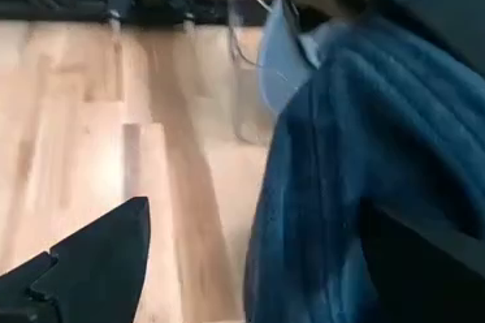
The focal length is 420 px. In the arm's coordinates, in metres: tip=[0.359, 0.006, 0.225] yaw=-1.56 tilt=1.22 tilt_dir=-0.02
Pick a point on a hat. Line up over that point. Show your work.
Hat: pixel (410, 166)
Spot straight below the gripper: (264, 213)
Offset right in the picture: about 0.035 m
Offset up in the picture: about 0.004 m
Picture right, in the arm's axes = (cos(yaw), sin(yaw)) = (cos(-1.56), sin(-1.56)) = (0.011, -1.000)
Picture up, in the arm's axes = (-sin(yaw), cos(yaw)) = (1.000, 0.011)
Move = offset right * picture right + offset up * picture up = 0.035 * (0.011, -1.000) + 0.004 * (1.000, 0.011) = (0.004, -0.035) m
New position = tip + move = (0.359, 0.006) + (0.004, -0.035) = (0.363, -0.029) m
Length of the move = sqrt(0.004^2 + (-0.035)^2) = 0.035 m
Lined up already (within 0.02 m)? 0.035 >= 0.02, so no
